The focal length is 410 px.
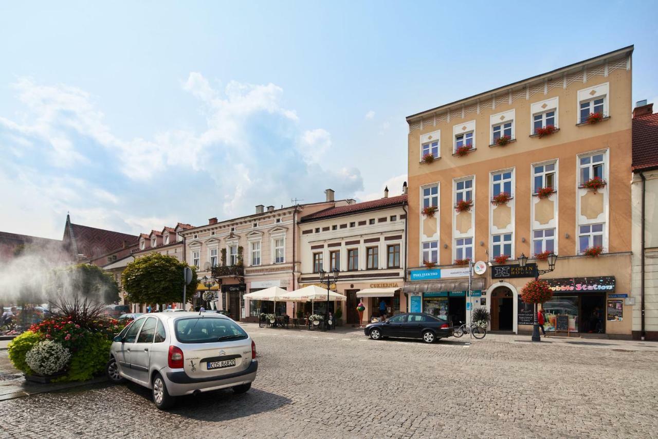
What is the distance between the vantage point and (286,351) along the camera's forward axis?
1475 cm

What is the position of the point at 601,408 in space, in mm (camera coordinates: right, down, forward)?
(4734, 3295, 7156)

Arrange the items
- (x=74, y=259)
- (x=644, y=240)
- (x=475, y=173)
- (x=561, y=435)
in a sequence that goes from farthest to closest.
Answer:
(x=74, y=259), (x=475, y=173), (x=644, y=240), (x=561, y=435)

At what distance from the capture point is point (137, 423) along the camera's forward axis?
631 cm

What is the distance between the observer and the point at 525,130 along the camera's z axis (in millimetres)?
23828

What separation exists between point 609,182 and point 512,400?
58.1 feet

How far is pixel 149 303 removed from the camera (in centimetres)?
2227

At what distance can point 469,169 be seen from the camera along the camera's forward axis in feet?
84.3

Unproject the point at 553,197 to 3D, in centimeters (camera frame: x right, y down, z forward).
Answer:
(1224, -122, 2244)

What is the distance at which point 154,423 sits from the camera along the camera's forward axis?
6.34 meters

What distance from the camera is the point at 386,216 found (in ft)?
94.6

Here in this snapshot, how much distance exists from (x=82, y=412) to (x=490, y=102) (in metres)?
25.4

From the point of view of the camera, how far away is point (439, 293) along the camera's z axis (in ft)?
84.8

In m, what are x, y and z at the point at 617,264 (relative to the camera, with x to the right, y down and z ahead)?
(14.13, 2.23, 20.14)

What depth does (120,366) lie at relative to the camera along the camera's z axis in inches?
338

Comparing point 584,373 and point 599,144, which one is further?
point 599,144

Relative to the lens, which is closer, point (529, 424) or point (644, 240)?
point (529, 424)

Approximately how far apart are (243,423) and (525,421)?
14.4ft

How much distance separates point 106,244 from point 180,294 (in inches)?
2413

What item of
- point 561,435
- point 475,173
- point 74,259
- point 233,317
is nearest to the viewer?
point 561,435

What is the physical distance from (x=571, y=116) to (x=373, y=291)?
1572 cm

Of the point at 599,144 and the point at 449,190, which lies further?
the point at 449,190

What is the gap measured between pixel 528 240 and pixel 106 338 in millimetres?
21154
